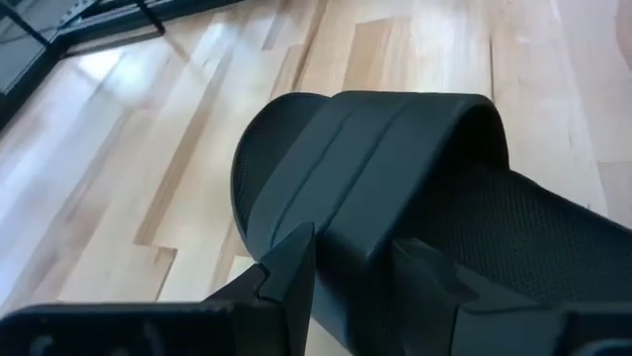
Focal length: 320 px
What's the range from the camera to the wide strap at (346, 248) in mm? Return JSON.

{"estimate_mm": 100}

